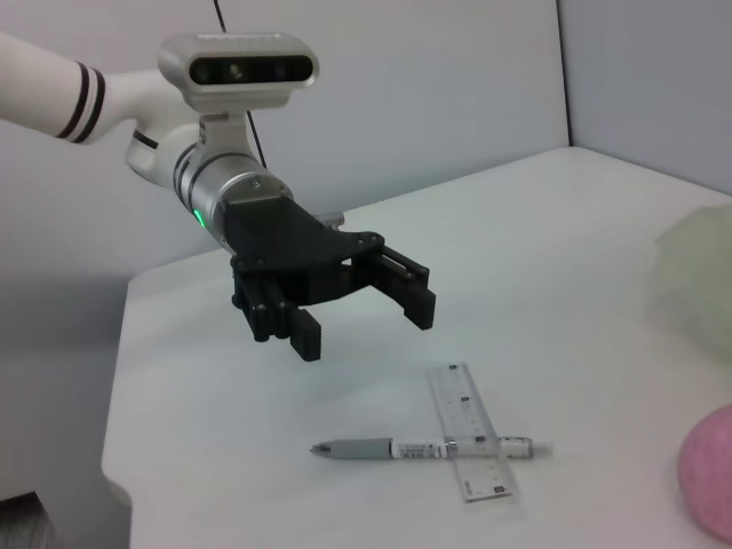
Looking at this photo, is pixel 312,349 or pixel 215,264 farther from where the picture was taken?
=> pixel 215,264
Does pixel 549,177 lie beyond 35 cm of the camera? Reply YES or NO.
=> YES
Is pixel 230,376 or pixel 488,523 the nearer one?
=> pixel 488,523
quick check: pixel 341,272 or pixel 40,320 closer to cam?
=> pixel 341,272
